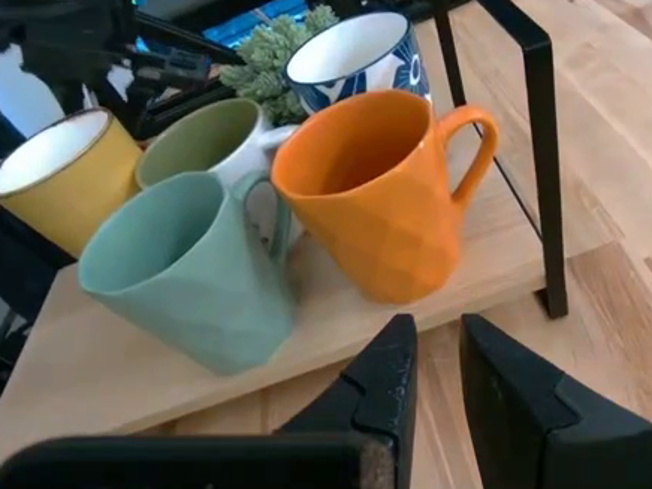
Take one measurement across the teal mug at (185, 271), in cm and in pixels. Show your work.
Physical size ≈ 10.2 cm
Opposite edges: (183, 174), (187, 353)
Size in pixels = sqrt((187 - 183)^2 + (353 - 174)^2) = 179 px
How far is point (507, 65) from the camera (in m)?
0.52
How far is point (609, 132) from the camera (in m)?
0.40
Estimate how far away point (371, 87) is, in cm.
27.7
